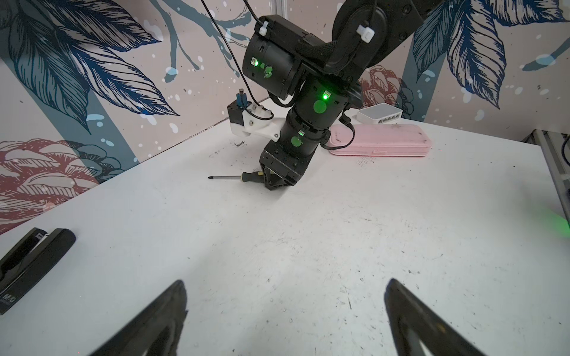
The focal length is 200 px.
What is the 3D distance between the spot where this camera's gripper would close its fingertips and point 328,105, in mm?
190

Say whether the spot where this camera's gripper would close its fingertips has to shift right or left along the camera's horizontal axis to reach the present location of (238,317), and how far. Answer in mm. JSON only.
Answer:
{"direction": "left", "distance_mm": 49}

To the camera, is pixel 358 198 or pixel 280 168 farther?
pixel 358 198

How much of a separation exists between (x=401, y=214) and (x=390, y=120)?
0.309 metres

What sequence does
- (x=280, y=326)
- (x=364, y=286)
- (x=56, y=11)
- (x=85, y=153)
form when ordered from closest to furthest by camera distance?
(x=280, y=326) → (x=364, y=286) → (x=56, y=11) → (x=85, y=153)

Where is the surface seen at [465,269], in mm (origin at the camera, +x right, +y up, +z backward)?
(220, -109, -243)

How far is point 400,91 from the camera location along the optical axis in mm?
592

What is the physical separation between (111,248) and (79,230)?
3.30 inches

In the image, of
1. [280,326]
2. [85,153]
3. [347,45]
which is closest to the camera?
[347,45]

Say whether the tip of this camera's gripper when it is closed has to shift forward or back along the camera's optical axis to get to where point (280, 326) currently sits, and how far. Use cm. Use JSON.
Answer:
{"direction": "forward", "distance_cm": 11.7}

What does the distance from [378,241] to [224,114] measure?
0.574 meters

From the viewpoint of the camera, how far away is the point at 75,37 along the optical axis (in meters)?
0.366

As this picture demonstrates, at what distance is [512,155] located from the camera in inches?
15.76

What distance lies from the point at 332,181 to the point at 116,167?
1.613 feet

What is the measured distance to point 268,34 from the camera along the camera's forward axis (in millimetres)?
215

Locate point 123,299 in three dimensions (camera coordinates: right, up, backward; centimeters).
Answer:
(-19.4, -14.2, -24.1)

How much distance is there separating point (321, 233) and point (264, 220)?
0.090 m

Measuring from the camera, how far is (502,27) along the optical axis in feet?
1.382

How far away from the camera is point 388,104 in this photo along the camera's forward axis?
0.570 m

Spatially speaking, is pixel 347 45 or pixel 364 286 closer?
pixel 347 45

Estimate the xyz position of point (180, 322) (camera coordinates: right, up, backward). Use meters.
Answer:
(-0.047, -0.063, -0.091)

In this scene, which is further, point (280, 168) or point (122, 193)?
point (122, 193)

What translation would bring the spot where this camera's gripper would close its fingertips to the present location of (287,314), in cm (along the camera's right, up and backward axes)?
(0.5, -9.3, -12.5)

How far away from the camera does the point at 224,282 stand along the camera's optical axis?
24.9 cm

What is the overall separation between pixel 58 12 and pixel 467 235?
0.729 meters

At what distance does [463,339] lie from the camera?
61 millimetres

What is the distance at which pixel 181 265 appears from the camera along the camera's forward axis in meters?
0.269
